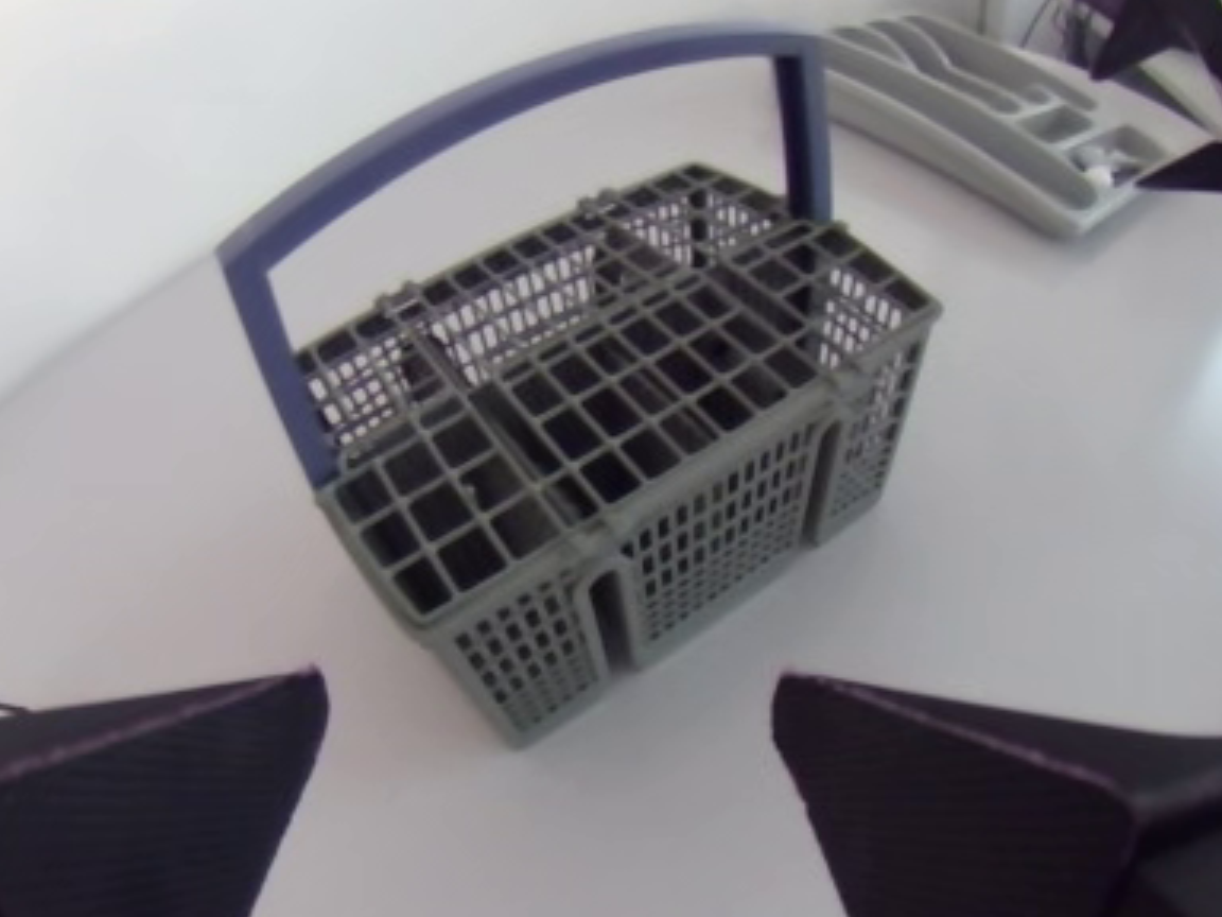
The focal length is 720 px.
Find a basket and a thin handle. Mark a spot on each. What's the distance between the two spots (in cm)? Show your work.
Basket: pixel (596, 421), depth ≈ 23.7 cm
Thin handle: pixel (475, 106), depth ≈ 16.8 cm
Offset across the image ≈ 8.4 cm
Depth offset = 23.7 - 16.8 = 6.9 cm
Total distance = √(offset across the image² + depth offset²) = √(8.4² + 6.9²) = 10.9 cm
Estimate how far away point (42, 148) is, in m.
0.443
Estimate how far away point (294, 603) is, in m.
0.352
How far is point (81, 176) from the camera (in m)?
0.482
